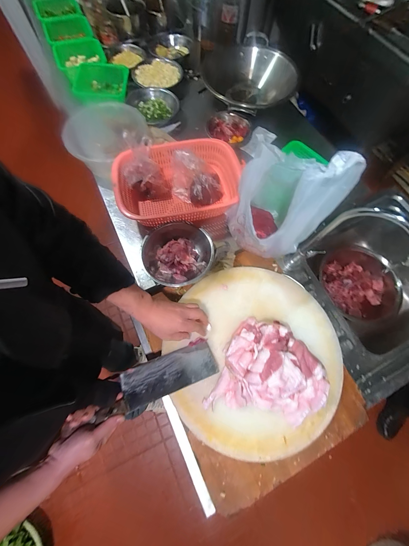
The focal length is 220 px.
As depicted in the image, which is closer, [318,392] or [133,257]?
[318,392]

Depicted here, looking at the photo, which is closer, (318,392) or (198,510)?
(318,392)

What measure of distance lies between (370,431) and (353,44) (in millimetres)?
2165

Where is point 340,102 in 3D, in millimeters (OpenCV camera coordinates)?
(934, -1175, 1547)

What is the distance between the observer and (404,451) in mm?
1233

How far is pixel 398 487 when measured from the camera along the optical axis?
46.96 inches

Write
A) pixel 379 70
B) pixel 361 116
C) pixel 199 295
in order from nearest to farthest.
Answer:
pixel 199 295
pixel 379 70
pixel 361 116

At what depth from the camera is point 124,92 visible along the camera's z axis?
889 millimetres

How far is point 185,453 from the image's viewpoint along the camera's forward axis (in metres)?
0.512

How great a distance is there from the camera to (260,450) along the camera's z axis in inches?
18.19

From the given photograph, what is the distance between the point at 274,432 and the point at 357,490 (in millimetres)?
1231

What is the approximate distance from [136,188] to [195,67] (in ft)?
2.228

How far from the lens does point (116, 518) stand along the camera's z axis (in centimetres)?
113.4

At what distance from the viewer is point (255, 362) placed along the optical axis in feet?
1.591

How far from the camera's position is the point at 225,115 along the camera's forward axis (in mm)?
782

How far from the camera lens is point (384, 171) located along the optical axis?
6.285ft

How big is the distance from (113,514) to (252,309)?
4.592ft

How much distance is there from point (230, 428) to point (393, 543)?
4.529 ft

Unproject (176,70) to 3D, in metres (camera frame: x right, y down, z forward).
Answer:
(-0.110, -0.799, 0.887)

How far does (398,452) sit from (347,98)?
216.9 centimetres

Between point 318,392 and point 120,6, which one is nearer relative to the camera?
point 318,392

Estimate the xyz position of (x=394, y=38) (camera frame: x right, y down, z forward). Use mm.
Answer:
(1002, -1239, 1185)

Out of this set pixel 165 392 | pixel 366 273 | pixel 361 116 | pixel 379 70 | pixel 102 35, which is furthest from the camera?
pixel 361 116
